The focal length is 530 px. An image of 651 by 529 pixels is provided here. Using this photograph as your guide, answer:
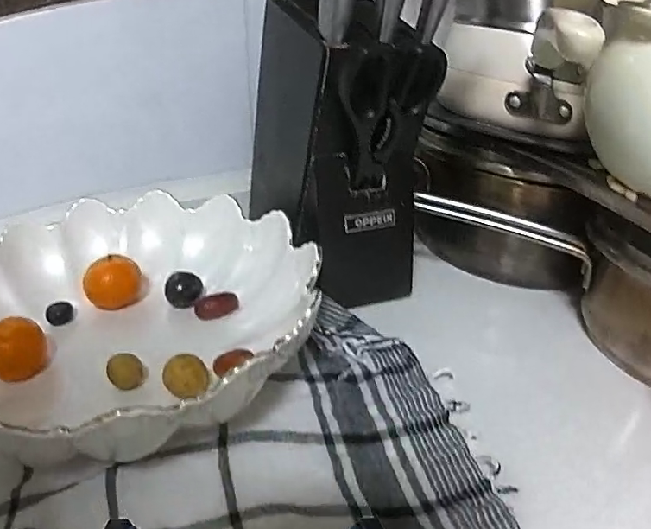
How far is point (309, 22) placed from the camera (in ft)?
1.083

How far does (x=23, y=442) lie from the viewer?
0.653ft

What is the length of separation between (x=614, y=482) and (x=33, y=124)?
0.518m

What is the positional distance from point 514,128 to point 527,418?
0.768ft

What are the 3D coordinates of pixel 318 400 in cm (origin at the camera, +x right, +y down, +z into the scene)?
(-0.4, 8.1, 31.2)

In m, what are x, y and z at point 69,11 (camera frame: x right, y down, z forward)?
(-0.205, -0.233, 0.389)

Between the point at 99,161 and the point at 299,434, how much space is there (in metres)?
0.324

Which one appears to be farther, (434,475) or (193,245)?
(193,245)

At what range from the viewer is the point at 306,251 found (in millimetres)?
345

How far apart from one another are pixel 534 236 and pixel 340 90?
0.191m

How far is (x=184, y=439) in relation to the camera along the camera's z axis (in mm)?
275

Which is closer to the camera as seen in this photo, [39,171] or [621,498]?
[621,498]

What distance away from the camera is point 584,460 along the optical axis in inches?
10.95

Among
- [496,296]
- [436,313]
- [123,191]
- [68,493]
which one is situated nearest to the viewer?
[68,493]

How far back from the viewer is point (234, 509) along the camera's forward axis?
0.775 ft

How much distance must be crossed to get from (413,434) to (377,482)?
4.3 cm

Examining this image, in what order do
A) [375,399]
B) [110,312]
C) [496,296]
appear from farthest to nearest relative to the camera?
[496,296]
[110,312]
[375,399]

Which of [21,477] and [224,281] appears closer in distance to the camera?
[21,477]

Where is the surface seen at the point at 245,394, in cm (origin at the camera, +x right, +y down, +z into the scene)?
(-3.8, 6.2, 24.9)

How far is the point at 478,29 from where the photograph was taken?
41.2 cm

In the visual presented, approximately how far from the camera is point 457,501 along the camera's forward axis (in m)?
0.245

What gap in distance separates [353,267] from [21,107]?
31.8 cm

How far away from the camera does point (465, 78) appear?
1.399 feet
